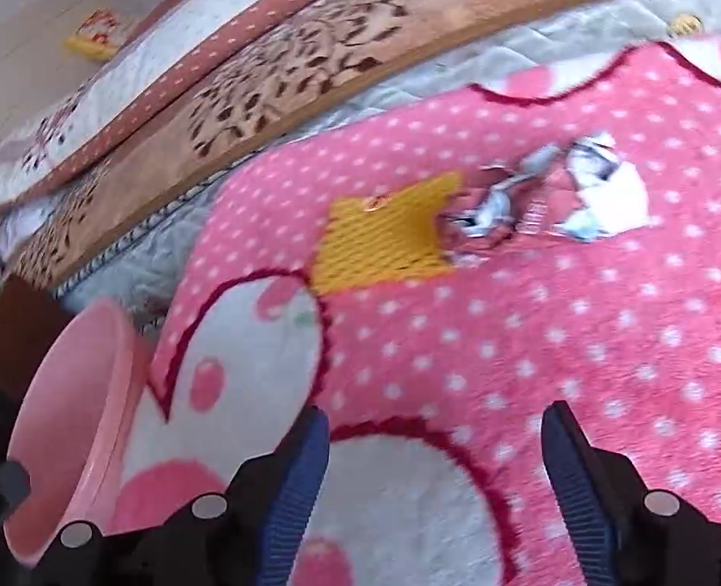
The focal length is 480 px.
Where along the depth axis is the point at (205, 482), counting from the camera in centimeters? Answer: The camera is 22.7 cm from the point at (205, 482).
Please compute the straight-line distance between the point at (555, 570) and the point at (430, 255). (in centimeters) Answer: I'd say 14.0 cm.
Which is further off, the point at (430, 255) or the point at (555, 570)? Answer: My answer is the point at (430, 255).
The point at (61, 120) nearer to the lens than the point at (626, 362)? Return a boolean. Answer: false
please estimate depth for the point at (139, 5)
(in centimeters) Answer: Roughly 205.0 cm.
